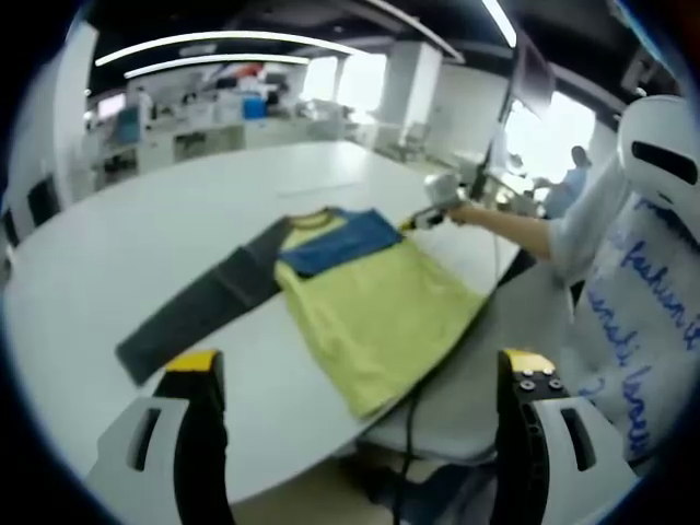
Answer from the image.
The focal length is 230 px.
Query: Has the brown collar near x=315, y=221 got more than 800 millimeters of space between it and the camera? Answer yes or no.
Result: no
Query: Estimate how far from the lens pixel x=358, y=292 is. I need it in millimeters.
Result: approximately 396 millimeters
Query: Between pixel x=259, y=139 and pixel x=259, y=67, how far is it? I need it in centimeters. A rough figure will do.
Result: approximately 406 centimeters
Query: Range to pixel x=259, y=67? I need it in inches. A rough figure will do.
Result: approximately 154 inches
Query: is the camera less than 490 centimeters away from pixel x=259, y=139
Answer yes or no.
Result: yes
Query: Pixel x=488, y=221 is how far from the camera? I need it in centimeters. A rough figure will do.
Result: approximately 43 centimeters
